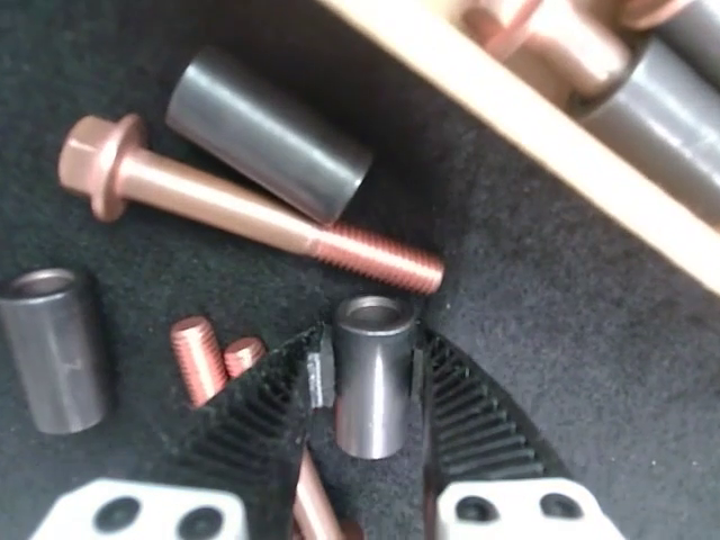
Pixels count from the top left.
The camera depth at the black cloth @ (563, 338) is 5.1 inches.
The object referred to as the dark grey metal sleeve @ (374, 383) is roughly 1.5 inches long.
A grasp on the dark grey metal sleeve @ (374, 383) requires a jaw opening of about 0.7 inches.
